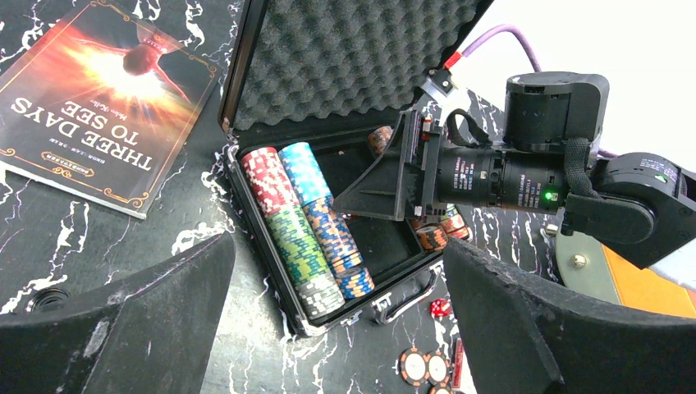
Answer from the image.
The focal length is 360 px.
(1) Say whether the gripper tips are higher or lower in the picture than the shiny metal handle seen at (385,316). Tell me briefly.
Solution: In the picture, the gripper tips appear higher than the shiny metal handle seen at (385,316).
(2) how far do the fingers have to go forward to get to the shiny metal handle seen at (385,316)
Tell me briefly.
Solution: Around 7.3 cm to go.
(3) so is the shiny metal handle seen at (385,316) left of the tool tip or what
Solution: No.
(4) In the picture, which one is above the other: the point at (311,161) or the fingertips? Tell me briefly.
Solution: The point at (311,161) appears above the fingertips in the picture.
